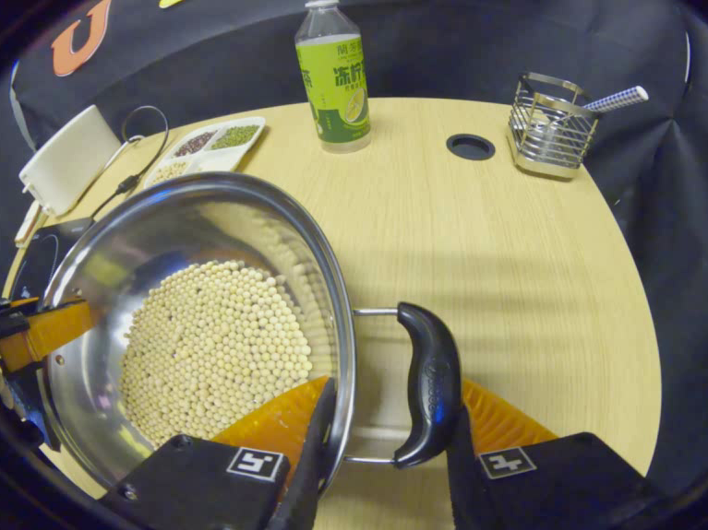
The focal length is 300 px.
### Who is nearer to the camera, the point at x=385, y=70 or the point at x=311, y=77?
point at x=311, y=77

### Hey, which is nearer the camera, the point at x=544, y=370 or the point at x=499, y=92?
point at x=544, y=370

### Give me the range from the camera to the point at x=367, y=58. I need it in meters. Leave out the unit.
0.39

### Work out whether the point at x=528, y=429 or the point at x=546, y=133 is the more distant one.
point at x=546, y=133

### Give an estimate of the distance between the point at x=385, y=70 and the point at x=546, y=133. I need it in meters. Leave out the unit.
0.34

